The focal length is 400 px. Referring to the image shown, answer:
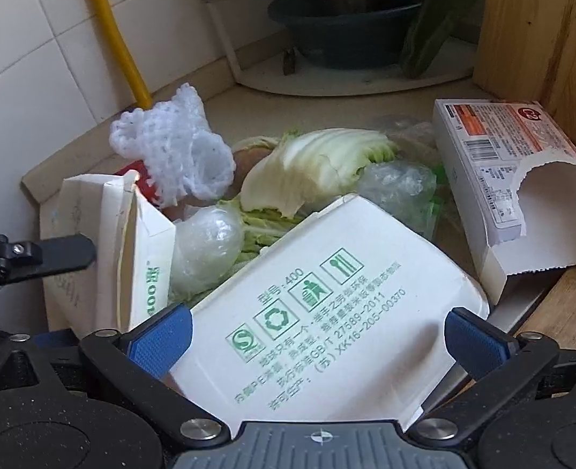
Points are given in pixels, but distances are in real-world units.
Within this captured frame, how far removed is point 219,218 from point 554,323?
0.605 ft

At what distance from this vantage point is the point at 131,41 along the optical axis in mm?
397

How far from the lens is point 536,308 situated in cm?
18.2

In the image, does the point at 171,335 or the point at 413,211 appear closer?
the point at 171,335

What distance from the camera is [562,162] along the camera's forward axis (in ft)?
0.63

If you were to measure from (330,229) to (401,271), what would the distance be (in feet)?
0.12

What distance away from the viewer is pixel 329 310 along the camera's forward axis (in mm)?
146

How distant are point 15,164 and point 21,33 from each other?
154 millimetres

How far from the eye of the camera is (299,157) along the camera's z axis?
23.5 cm

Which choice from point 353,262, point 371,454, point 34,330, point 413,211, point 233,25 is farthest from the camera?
point 34,330

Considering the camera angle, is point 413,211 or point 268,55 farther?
point 268,55

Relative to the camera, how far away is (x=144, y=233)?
0.18 meters

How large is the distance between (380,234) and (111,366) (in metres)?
0.12

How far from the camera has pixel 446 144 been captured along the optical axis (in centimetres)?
23.7

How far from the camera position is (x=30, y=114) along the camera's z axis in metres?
0.38

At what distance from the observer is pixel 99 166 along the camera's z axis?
43.8cm

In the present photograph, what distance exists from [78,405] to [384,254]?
126 millimetres

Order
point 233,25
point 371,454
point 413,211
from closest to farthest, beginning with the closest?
point 371,454
point 413,211
point 233,25

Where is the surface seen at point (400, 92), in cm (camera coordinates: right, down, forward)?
(11.0, -14.1, 36.8)

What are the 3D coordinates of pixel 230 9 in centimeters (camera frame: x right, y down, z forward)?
(-7.4, -26.6, 42.0)

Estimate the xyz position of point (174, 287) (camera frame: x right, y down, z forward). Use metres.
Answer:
(-0.062, 0.029, 0.211)

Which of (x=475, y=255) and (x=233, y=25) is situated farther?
(x=233, y=25)

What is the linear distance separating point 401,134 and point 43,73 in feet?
1.27
